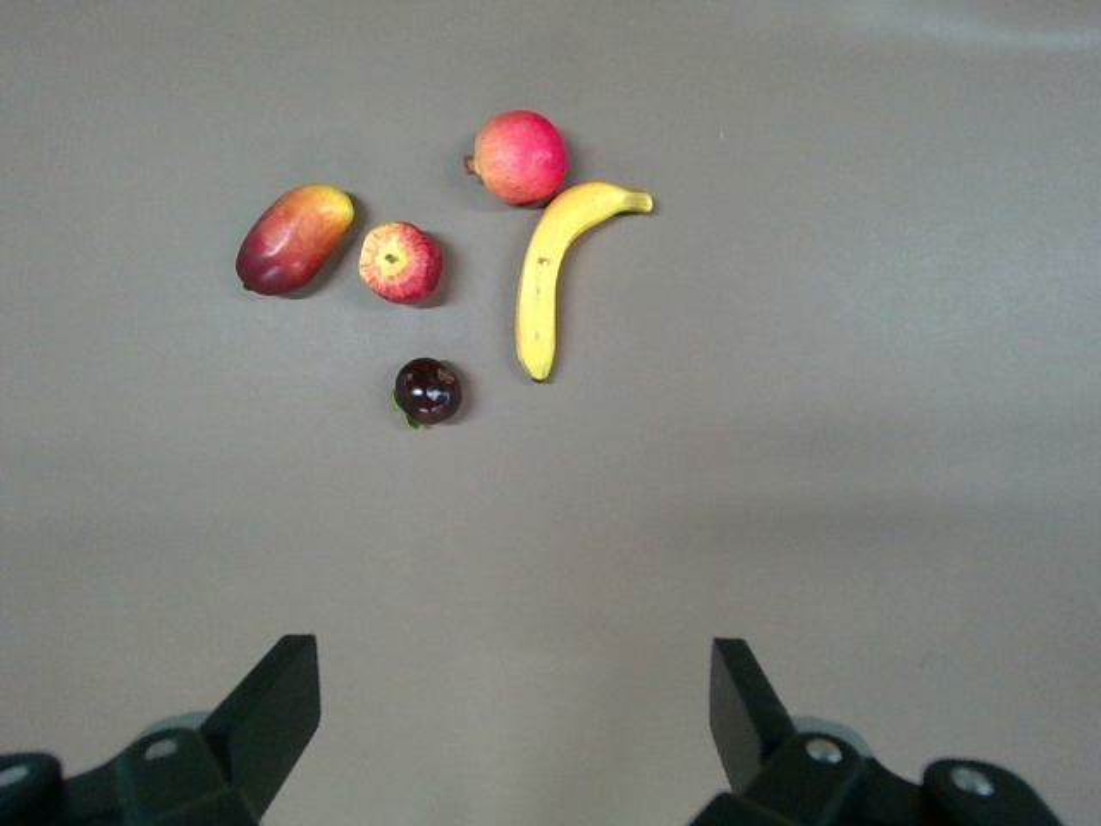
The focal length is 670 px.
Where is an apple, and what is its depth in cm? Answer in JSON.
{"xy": [399, 257], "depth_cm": 56.4}
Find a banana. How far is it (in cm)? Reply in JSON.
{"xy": [587, 205], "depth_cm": 57.9}
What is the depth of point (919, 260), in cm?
59.6
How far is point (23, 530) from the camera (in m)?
0.678
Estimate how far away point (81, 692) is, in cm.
69.3
